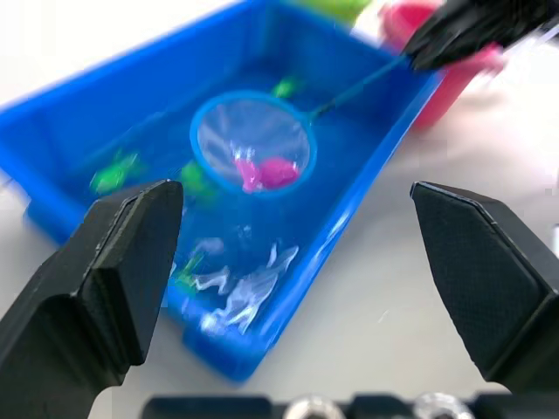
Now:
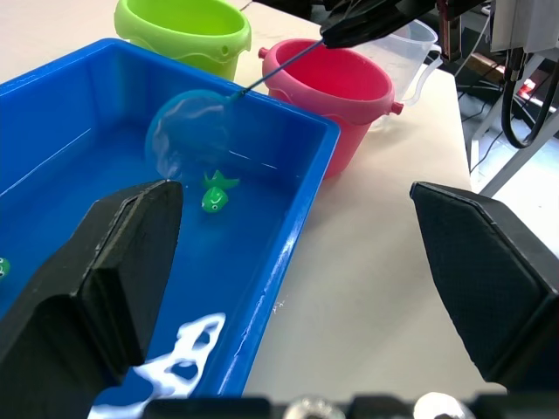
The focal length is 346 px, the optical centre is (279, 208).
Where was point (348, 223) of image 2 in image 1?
hidden
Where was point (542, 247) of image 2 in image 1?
on the gripper
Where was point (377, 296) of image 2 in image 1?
hidden
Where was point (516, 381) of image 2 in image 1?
on the gripper
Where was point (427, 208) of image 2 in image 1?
on the gripper
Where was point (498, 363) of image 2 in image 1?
on the gripper
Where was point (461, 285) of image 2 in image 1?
on the gripper
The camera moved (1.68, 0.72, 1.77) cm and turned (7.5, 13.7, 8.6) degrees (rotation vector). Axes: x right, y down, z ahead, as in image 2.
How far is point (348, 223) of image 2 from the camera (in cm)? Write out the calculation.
In image 1: hidden, so can't triangulate
Estimated depth ≈ 30.5 cm
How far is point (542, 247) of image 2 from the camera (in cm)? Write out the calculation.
In image 1: it moves with the camera, so can't triangulate
Estimated depth ≈ 6.1 cm
